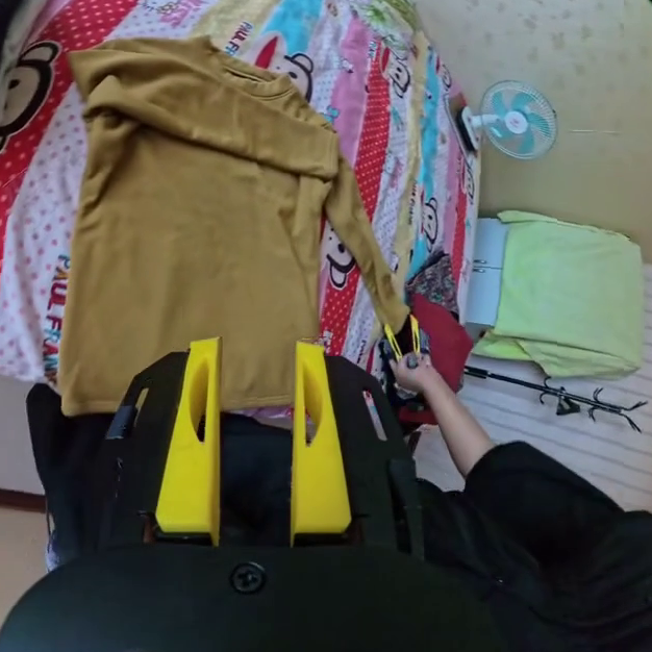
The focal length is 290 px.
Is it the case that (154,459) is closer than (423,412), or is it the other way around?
(154,459)

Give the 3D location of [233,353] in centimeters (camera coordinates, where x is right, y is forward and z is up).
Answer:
(-14.4, 44.6, -4.3)

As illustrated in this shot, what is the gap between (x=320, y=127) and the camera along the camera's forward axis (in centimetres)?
51.7

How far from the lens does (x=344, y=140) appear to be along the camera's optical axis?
61.0cm

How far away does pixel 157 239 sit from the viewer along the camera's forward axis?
336mm

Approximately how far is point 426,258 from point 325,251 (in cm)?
47.4

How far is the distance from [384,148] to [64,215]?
75.6cm

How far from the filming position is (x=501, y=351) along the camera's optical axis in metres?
2.08

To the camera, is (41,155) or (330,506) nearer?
(330,506)

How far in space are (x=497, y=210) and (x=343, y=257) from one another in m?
2.06

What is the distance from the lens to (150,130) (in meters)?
0.30

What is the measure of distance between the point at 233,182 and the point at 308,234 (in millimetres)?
173

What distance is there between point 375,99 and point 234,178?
56.4cm

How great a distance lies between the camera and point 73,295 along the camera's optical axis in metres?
0.26

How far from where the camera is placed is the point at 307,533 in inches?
2.32

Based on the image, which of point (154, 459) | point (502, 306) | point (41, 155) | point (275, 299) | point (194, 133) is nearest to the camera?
point (154, 459)

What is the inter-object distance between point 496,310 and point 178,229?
2132mm

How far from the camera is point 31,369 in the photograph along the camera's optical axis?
23.7cm

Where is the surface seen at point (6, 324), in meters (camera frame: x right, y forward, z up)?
(-0.359, 0.203, 0.011)

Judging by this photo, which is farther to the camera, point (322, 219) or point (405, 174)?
point (405, 174)

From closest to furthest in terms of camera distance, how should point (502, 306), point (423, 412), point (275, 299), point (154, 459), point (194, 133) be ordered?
point (154, 459) → point (194, 133) → point (275, 299) → point (423, 412) → point (502, 306)

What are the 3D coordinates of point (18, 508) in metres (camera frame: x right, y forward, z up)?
(-1.022, 0.493, -0.628)

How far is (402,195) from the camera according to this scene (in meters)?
0.80
